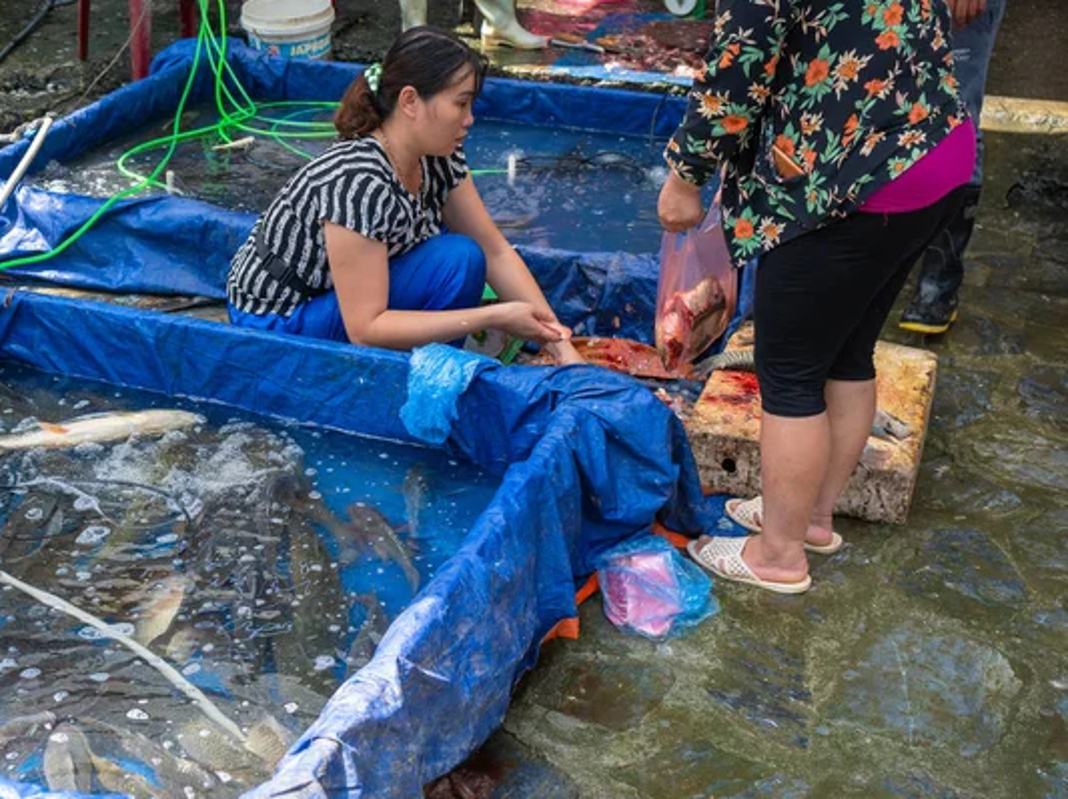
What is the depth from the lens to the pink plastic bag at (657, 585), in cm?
305.1
